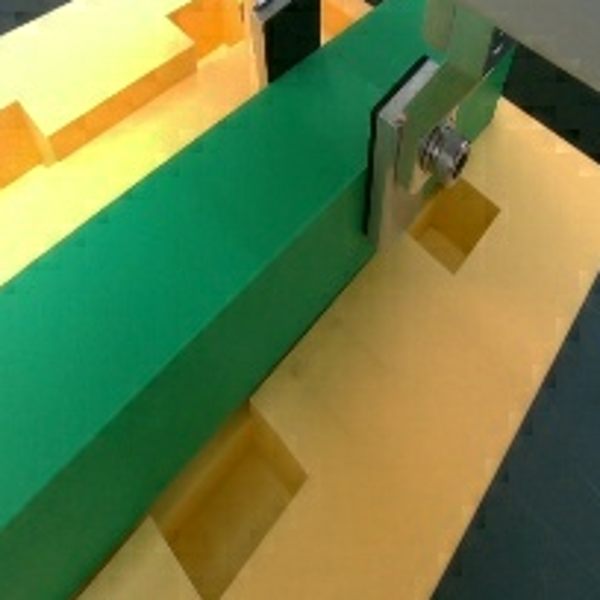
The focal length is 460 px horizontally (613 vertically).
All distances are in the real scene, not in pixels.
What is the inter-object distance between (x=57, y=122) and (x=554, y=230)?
7.38 inches

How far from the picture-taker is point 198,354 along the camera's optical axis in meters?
0.097

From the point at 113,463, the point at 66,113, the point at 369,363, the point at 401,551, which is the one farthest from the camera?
the point at 66,113

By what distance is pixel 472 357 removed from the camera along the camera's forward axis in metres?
0.136

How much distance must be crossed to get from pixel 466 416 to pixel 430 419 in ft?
0.034

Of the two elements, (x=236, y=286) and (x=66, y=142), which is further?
(x=66, y=142)

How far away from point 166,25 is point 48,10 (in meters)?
0.149

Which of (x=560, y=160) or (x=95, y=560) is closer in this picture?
(x=95, y=560)

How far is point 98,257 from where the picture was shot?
0.102 meters

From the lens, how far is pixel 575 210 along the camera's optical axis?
0.542ft

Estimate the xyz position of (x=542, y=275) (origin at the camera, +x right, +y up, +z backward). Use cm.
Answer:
(8.2, 0.6, -15.1)

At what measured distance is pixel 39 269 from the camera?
100 mm

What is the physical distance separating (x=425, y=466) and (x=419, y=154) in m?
0.061

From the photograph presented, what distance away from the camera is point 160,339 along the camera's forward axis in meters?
0.093

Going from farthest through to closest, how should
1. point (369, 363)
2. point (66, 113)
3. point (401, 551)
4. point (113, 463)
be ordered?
point (66, 113)
point (369, 363)
point (401, 551)
point (113, 463)

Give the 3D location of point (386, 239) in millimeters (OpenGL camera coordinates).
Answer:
(24, 13, -128)

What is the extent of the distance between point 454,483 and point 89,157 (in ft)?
0.517

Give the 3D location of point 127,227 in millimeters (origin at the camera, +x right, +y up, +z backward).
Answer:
(-39, 12, -105)

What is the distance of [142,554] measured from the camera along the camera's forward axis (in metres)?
0.111

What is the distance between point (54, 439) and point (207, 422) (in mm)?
38

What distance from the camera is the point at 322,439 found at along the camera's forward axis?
12.4 centimetres

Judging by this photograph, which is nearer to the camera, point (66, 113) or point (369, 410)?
point (369, 410)

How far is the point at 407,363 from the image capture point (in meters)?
0.135
